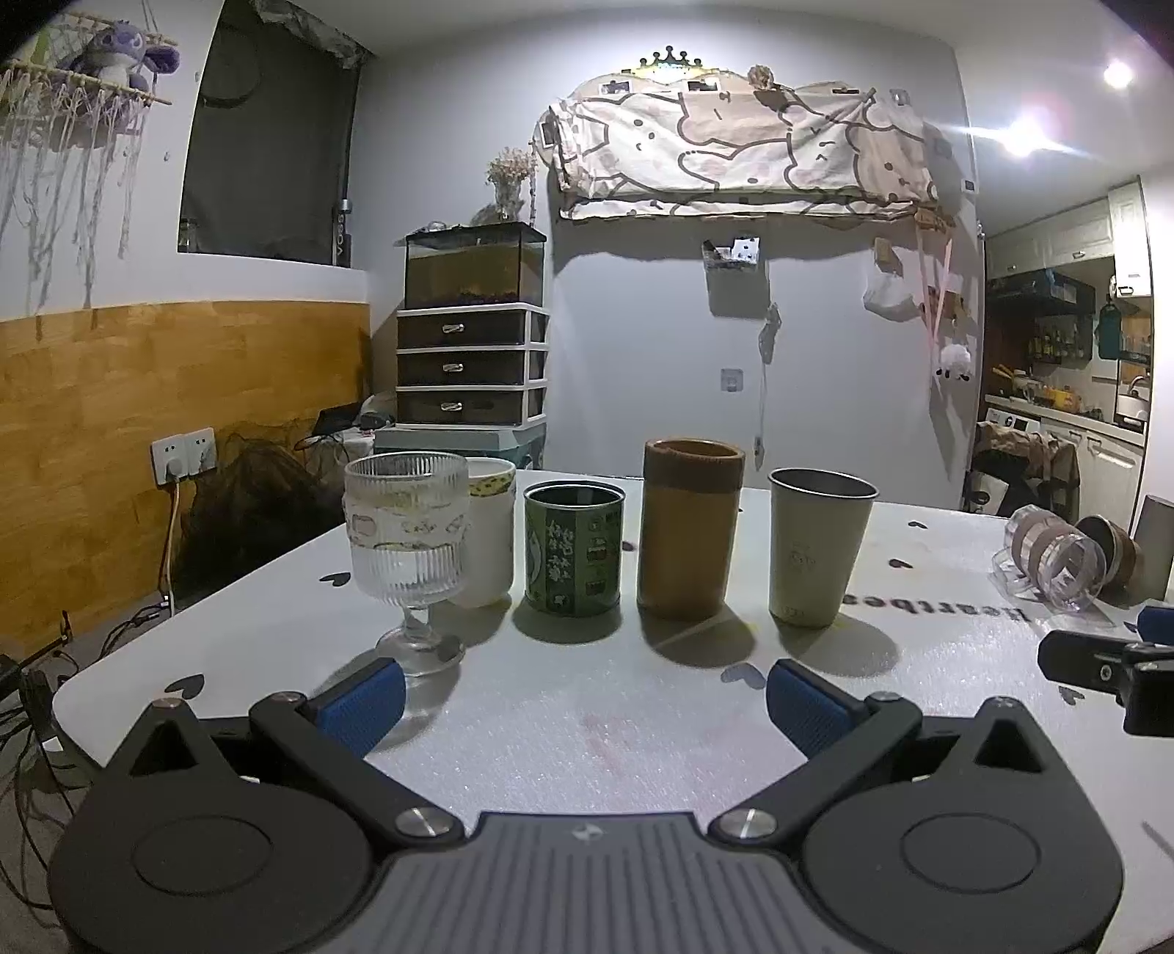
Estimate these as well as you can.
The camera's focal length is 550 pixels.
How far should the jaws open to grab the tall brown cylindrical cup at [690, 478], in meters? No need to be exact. approximately 0.07 m
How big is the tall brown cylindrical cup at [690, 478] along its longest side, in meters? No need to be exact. approximately 0.13 m
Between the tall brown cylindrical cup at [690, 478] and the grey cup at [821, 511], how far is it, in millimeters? approximately 91 mm
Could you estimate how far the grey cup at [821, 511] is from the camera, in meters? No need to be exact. approximately 0.34 m
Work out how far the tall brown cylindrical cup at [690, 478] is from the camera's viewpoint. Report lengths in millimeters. approximately 354 mm
